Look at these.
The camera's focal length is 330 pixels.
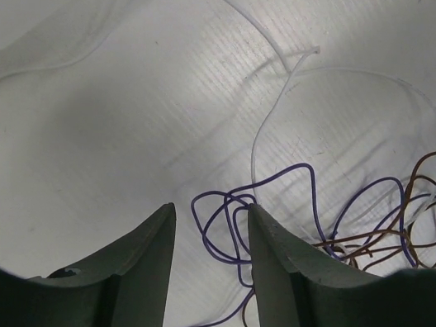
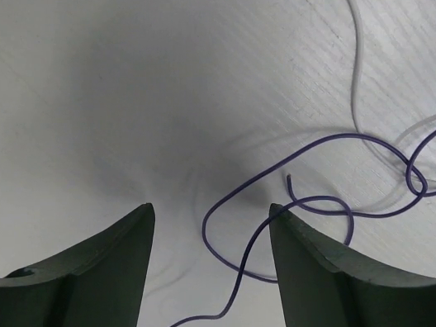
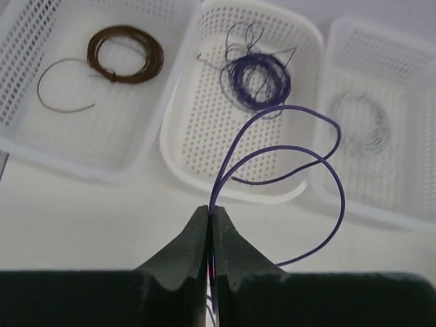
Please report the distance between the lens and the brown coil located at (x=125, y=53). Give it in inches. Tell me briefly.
Looks like 23.6 inches.
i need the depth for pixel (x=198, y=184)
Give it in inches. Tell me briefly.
Pixel (x=198, y=184) sits about 18.1 inches away.
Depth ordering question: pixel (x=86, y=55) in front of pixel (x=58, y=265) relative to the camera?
no
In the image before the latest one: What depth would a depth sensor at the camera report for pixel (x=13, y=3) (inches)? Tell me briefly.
I'd estimate 4.5 inches.
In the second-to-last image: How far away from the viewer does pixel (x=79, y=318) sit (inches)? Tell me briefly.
Looks like 2.6 inches.
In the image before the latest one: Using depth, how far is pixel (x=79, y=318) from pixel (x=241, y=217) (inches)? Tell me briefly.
Roughly 4.0 inches in a straight line.
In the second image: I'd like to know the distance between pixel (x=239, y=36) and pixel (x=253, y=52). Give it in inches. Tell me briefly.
Around 0.3 inches, point to point.
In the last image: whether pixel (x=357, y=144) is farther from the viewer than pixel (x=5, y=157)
yes
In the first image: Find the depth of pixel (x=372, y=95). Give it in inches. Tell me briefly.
Looks like 7.6 inches.
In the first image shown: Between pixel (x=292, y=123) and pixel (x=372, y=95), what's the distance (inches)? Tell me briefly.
It comes to 2.0 inches.
